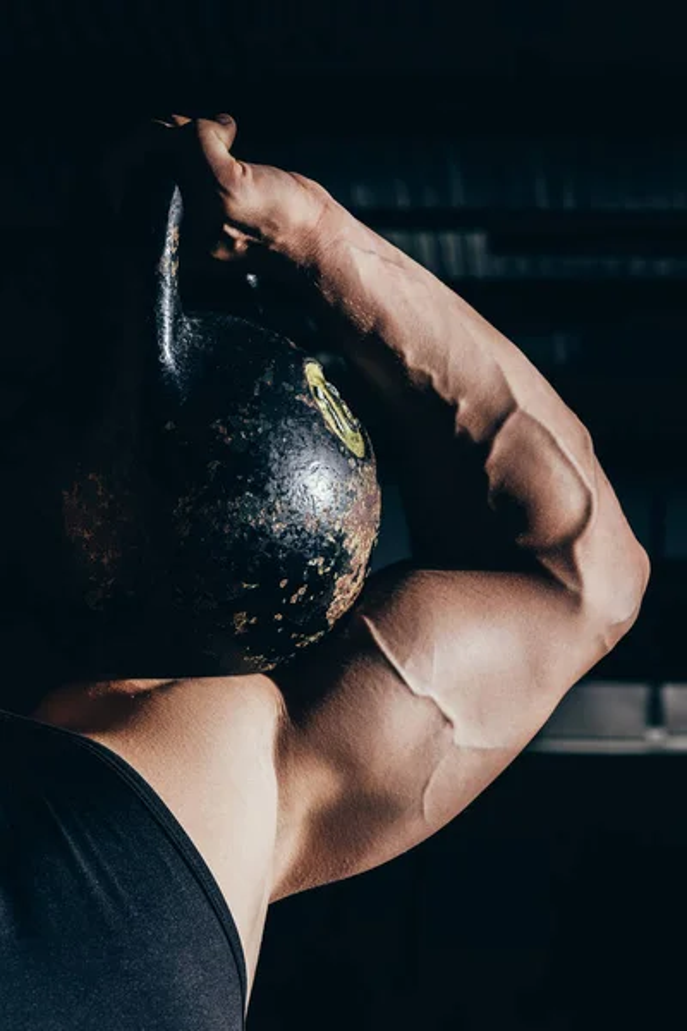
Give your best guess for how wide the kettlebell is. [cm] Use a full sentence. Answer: The real width of the kettlebell is roughly 17.4 cm.
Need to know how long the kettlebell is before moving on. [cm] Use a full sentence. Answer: Judging from the image, the kettlebell is about 27.0 cm long.
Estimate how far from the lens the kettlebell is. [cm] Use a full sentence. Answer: Measured from the camera, the kettlebell is 94.2 cm away.
